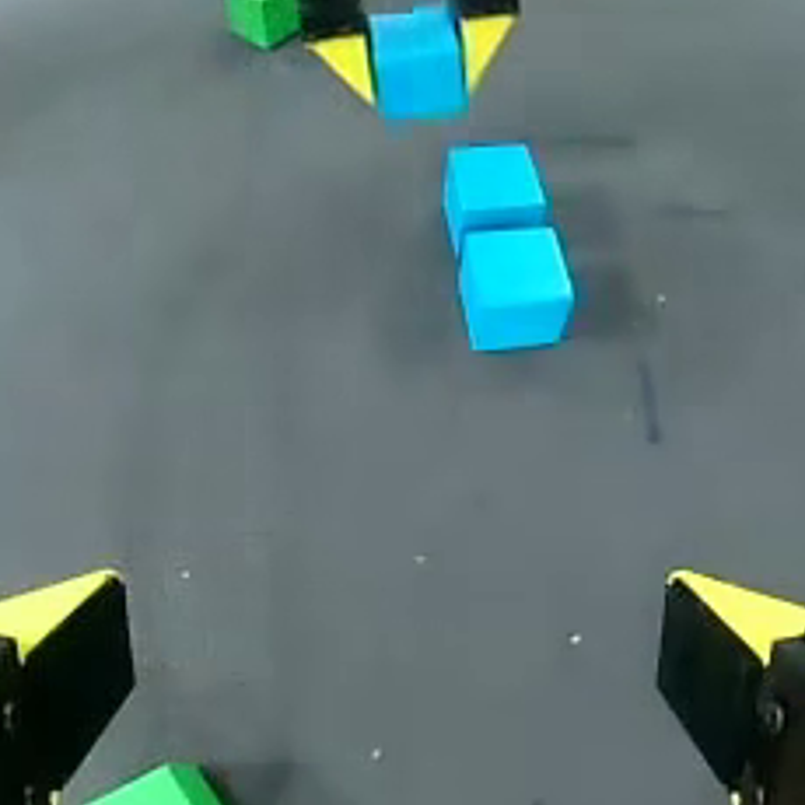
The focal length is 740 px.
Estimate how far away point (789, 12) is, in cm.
38.3
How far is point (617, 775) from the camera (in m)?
0.178
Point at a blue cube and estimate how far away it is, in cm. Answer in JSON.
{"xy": [519, 295], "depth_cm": 23.1}
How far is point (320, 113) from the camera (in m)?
0.316
